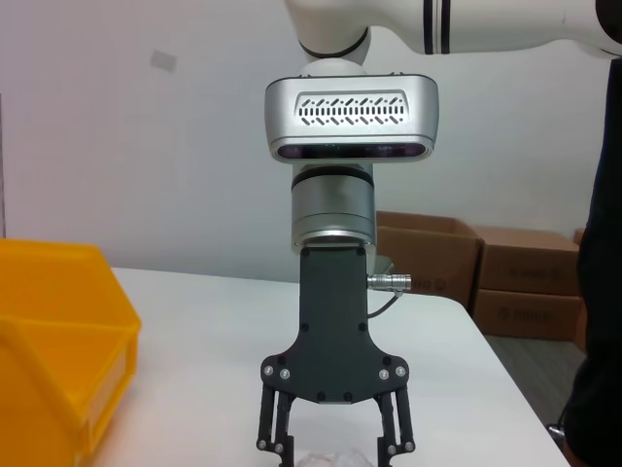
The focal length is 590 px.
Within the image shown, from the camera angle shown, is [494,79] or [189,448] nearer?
[189,448]

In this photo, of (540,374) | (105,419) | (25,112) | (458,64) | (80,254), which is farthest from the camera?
(458,64)

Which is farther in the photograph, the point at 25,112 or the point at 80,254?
the point at 25,112

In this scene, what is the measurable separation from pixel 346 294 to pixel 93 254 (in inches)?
8.28

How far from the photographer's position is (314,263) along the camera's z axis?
1.122 feet

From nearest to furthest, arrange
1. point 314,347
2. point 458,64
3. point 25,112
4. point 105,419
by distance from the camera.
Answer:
point 314,347 < point 105,419 < point 25,112 < point 458,64

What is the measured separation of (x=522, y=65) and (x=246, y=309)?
8.101 feet

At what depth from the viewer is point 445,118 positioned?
2.765m

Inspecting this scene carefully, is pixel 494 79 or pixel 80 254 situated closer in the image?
pixel 80 254

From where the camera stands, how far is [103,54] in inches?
29.19

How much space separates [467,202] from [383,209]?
41.7 cm

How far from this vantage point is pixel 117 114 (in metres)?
0.763

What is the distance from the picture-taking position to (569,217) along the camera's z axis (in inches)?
116.06

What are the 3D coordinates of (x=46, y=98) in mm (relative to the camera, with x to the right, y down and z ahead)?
(-323, -172, 748)

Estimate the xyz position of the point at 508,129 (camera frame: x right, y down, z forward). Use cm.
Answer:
(96.2, -50.2, 280.9)

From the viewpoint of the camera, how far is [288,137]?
0.968 feet

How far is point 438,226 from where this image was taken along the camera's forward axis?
2877 mm

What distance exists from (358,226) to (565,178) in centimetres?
285.4

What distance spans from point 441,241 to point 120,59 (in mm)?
2016

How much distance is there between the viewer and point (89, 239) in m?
0.805

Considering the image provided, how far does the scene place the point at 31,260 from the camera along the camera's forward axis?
0.440 metres

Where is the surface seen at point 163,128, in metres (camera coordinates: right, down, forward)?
(-0.184, -0.140, 0.775)

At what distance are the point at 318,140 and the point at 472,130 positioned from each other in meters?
2.662
